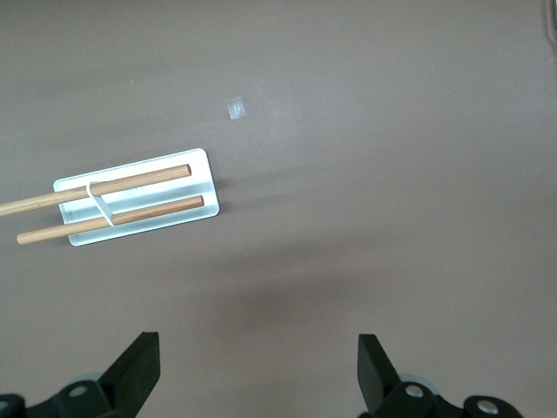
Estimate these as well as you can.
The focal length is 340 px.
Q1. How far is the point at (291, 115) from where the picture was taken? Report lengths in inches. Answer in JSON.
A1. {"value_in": 20.2}

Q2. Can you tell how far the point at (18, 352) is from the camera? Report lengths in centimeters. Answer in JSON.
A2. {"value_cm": 54.8}

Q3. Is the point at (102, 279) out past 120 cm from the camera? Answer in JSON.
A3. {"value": false}

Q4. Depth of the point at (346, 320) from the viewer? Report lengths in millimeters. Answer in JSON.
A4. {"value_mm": 552}

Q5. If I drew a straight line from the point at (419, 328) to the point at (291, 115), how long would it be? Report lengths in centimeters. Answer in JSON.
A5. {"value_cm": 40.4}

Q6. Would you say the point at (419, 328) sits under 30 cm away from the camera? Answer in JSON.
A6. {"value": false}

